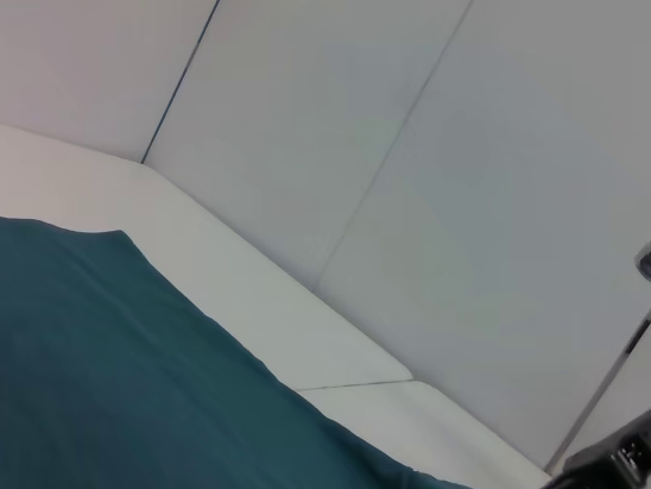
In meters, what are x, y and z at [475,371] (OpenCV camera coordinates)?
(0.178, 0.151, 0.853)

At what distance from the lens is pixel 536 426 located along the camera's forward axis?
2.661 feet

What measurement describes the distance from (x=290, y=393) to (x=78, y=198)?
0.373 m

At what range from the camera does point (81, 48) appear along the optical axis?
97.5cm

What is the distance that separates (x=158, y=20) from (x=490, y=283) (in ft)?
1.936

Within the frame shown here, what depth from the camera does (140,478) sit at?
1.379 ft

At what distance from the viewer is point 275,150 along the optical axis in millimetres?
1031

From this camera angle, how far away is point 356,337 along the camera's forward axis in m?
0.899

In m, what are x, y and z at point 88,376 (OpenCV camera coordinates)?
(-0.160, 0.090, 0.494)

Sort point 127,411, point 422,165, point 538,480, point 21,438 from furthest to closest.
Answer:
1. point 422,165
2. point 538,480
3. point 127,411
4. point 21,438

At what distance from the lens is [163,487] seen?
0.424m

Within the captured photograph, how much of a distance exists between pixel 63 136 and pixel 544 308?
26.82 inches

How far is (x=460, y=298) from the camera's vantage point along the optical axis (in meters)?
0.869

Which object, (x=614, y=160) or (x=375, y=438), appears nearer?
(x=375, y=438)

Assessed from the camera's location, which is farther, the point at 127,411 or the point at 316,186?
the point at 316,186

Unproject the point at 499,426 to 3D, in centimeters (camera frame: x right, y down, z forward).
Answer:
(20.1, 21.0, 83.2)

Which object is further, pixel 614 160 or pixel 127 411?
pixel 614 160

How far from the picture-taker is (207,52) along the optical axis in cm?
110.1

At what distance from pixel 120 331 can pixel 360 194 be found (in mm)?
449

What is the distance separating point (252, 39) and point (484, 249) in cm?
46.6

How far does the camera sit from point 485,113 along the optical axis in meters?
0.863

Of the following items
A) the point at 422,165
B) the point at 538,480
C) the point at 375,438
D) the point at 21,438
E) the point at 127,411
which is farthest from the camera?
the point at 422,165

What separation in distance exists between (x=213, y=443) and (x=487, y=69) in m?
0.570
